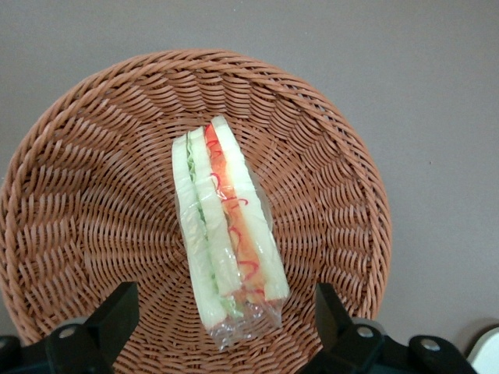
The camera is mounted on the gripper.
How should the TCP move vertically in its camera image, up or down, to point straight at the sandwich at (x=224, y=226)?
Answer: Up.
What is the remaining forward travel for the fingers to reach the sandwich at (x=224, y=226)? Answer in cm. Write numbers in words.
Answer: One centimetre.
